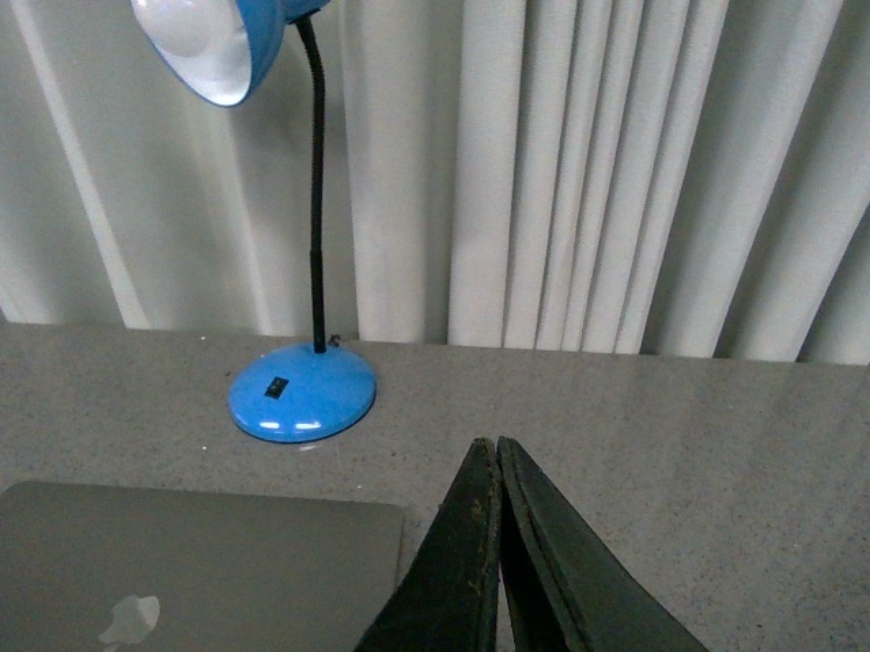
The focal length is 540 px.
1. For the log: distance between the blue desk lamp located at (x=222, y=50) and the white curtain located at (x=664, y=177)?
~37.4 cm
